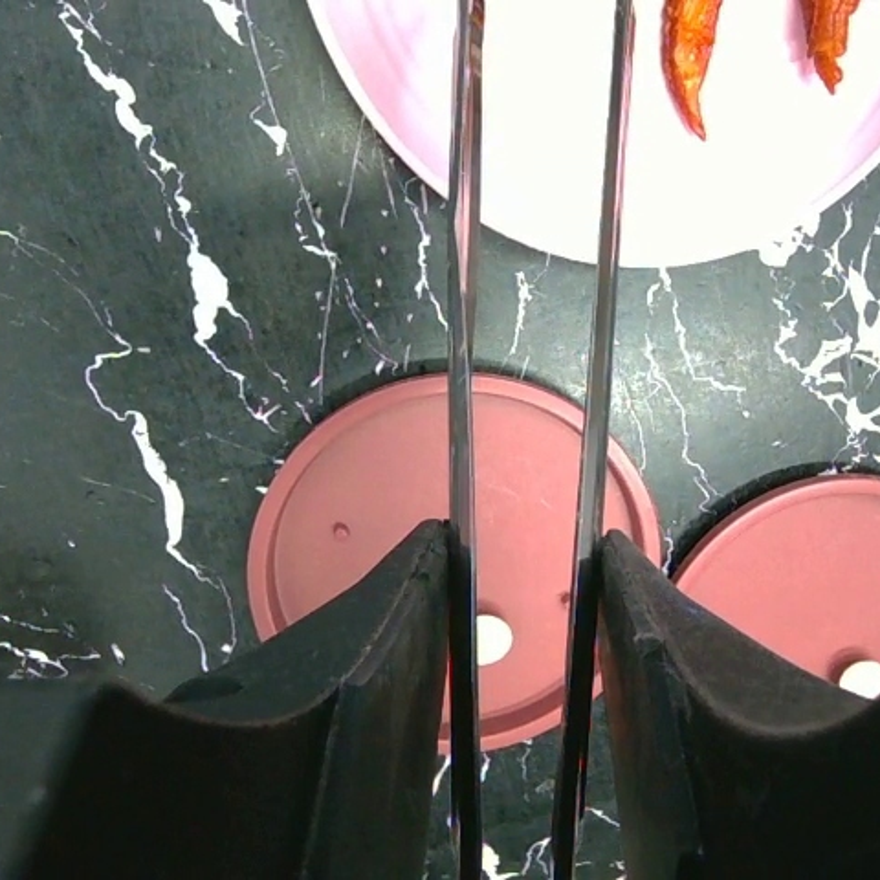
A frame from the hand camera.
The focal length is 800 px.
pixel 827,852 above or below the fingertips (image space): below
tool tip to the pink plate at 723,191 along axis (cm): 14.1
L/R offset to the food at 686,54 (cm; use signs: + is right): 4.9
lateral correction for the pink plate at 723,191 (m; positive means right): 0.062
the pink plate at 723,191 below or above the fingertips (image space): above
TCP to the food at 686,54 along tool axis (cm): 16.3
